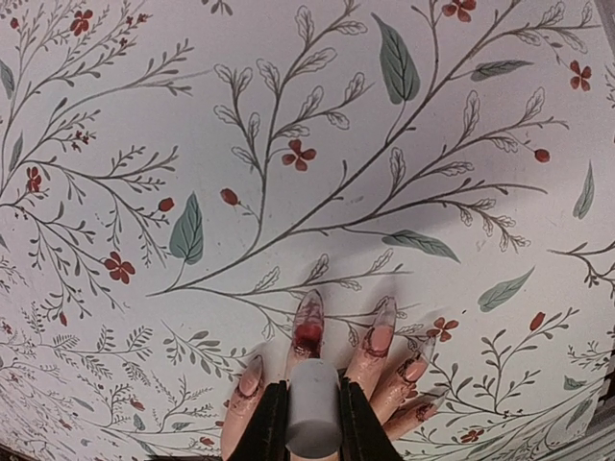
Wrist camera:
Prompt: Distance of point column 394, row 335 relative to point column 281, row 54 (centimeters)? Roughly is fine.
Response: 13

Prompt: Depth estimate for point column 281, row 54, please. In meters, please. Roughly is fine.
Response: 0.11

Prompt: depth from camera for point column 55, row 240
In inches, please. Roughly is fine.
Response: 6

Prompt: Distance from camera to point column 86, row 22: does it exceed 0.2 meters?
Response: Nope.

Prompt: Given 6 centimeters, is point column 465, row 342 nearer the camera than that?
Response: Nope.

